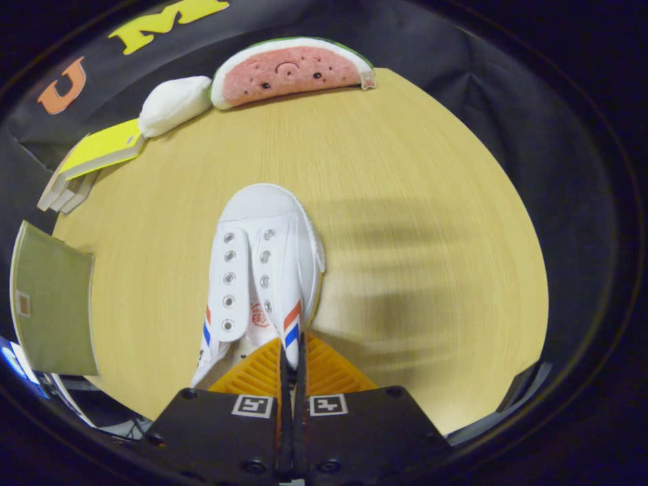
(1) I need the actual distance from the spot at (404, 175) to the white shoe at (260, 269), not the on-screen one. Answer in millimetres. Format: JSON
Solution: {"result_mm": 170}
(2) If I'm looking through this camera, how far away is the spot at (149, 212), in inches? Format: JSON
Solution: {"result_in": 9}
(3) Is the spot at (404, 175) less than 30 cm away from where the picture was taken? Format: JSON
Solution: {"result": true}
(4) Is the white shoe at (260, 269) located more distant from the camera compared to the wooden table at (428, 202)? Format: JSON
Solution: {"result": false}
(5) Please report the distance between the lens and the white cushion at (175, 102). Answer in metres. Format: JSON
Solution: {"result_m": 0.24}
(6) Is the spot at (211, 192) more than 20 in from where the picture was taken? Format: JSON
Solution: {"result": false}
